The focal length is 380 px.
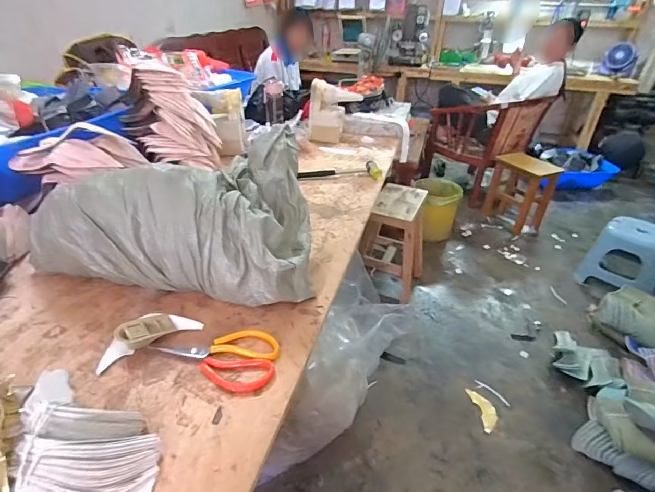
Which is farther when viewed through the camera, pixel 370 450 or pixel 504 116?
pixel 504 116

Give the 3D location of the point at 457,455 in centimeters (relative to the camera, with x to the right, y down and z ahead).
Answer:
(39.3, 63.3, 117.2)

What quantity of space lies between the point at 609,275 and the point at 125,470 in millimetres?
2174

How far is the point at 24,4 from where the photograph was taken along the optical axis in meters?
1.661

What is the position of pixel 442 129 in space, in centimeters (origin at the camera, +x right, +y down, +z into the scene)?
(75.6, -76.9, 254.7)

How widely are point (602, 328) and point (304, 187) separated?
1433 millimetres

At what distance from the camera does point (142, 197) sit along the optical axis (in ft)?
1.960

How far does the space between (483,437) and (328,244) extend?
86.0cm

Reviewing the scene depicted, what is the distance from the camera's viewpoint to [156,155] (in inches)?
39.41

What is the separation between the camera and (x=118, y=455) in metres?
0.403

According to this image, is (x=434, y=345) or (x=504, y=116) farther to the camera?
(x=504, y=116)

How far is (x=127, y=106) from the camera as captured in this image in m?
1.116

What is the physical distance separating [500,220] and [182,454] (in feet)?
7.945

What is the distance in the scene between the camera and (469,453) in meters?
1.175

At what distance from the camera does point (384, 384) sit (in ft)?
4.527

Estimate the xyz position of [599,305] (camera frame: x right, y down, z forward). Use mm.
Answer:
(1195, 260, 1722)

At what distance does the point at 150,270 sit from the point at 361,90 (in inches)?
52.72

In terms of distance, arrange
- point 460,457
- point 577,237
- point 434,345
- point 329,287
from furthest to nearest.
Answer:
point 577,237
point 434,345
point 460,457
point 329,287

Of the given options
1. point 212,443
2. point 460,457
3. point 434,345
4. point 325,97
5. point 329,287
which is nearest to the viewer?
point 212,443

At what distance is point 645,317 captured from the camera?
156.7 centimetres

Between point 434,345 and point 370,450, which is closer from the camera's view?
point 370,450

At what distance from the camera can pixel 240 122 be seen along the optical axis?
124.9 cm

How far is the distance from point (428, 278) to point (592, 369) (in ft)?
2.401
